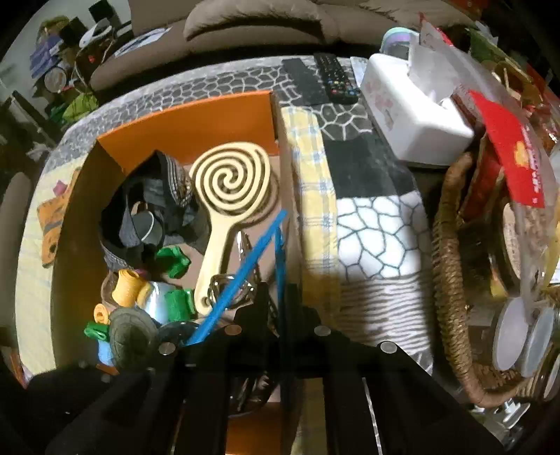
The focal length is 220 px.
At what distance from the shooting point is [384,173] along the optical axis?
23.9 centimetres

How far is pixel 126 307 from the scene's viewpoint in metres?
0.17

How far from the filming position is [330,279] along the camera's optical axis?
20.6 cm

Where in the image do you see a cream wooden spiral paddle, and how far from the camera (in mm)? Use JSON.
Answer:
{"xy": [231, 182], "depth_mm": 209}

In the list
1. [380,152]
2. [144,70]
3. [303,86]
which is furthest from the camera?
[144,70]

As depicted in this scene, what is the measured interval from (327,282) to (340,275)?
0.02 meters

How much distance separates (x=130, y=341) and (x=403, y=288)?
0.941 ft

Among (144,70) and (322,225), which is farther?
(144,70)

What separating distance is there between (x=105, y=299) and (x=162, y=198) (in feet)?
0.45

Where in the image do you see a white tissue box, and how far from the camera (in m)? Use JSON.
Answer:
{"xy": [413, 105], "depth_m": 0.173}

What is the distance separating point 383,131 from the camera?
24.0 centimetres

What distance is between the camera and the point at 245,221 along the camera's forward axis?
0.22m

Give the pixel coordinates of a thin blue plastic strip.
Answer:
(280, 259)

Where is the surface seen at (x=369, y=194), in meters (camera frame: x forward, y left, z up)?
(0.235, -0.112, 0.045)

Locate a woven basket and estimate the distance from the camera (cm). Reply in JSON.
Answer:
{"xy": [452, 280], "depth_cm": 12.7}

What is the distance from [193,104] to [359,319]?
0.27m

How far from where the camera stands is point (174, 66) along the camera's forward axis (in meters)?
0.66

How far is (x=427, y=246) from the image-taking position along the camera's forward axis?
0.676ft

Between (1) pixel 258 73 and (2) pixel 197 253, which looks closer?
(2) pixel 197 253

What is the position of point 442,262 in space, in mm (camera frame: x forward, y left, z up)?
(142, -142, -25)

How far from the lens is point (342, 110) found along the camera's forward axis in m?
0.28
